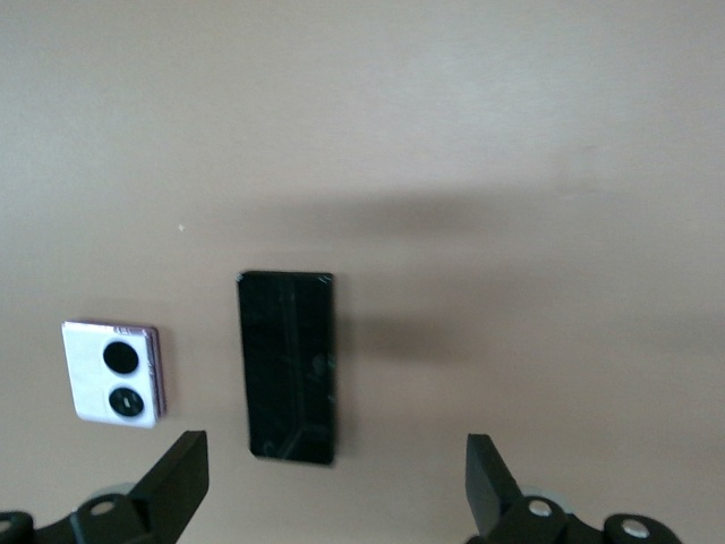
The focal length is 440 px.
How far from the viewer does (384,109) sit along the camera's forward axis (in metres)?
0.281

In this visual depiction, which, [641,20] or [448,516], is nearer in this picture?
[641,20]

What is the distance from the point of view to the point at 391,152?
0.288m

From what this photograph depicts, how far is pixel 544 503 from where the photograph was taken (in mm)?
103

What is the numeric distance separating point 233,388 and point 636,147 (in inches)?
13.12

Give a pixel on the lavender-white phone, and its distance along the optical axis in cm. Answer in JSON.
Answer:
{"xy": [114, 371], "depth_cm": 35.2}

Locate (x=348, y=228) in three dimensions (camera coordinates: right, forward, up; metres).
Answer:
(-0.012, 0.307, 0.034)

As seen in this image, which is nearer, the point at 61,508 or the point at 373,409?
the point at 373,409

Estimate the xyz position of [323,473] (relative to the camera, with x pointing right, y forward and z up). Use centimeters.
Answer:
(-3.6, 36.4, -16.3)

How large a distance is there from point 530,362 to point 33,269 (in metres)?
0.396

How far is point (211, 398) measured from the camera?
0.362 metres

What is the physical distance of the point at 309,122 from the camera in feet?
0.953

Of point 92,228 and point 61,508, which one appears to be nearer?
point 92,228

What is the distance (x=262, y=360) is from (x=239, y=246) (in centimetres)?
8.8

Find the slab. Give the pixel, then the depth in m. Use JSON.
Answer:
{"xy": [288, 366], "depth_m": 0.331}

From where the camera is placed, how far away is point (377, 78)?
0.277 meters

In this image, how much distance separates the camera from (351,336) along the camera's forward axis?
0.329m

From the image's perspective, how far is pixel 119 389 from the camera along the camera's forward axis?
1.166ft

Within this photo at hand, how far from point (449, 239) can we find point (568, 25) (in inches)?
5.63
